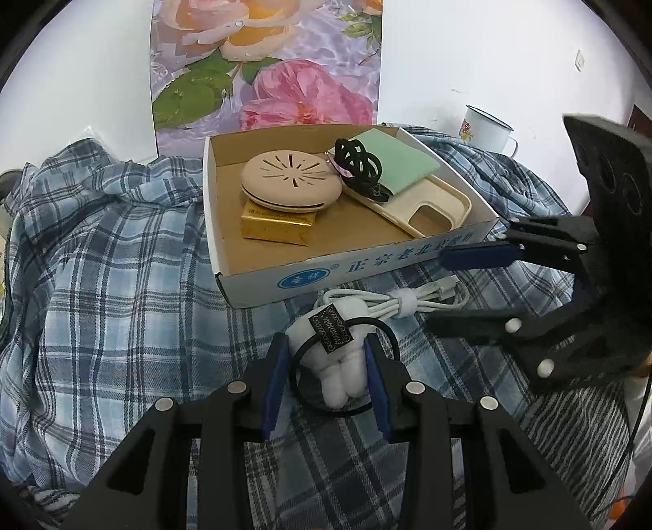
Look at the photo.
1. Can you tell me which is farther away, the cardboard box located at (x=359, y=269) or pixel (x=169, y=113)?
The farther one is pixel (x=169, y=113).
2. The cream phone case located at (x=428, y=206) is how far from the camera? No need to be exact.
The cream phone case located at (x=428, y=206) sits about 0.22 metres away.
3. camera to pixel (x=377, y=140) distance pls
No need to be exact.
Close to 0.24 metres.
